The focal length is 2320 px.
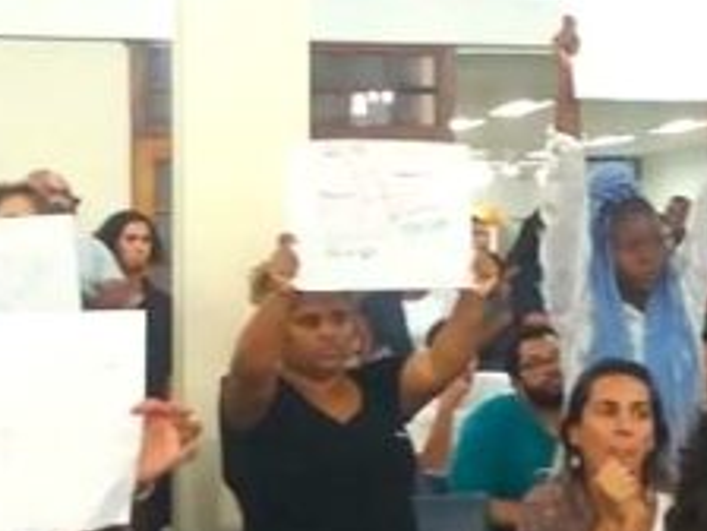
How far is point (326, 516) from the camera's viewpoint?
416 cm

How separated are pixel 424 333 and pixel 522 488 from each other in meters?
0.74

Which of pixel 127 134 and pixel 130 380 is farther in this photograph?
pixel 127 134

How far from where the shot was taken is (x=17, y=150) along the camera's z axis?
431 inches

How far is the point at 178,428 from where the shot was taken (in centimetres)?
272

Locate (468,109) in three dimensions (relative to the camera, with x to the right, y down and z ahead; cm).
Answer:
(55, -74, 1103)

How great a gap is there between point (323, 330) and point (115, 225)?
2.56 m

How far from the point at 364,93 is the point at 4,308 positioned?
23.4ft

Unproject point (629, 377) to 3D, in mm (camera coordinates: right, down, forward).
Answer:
(469, 190, 3926)

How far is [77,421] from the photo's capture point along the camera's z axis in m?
2.67

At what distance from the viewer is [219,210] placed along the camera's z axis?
4.72 m

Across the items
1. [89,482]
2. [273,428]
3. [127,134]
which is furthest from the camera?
[127,134]

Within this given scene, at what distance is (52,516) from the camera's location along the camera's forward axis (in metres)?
2.63

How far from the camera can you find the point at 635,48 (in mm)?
4363

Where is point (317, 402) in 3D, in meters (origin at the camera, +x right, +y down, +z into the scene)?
(-0.07, 0.25, 4.20)

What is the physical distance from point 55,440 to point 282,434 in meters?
1.51

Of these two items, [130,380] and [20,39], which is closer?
[130,380]

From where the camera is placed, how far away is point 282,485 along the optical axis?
13.6 feet

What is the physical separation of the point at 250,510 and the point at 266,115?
0.91 meters

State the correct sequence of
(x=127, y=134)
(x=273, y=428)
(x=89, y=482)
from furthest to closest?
(x=127, y=134), (x=273, y=428), (x=89, y=482)

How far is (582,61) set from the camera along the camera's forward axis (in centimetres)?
439

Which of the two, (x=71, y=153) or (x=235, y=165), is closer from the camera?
(x=235, y=165)

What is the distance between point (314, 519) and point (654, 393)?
2.13 feet
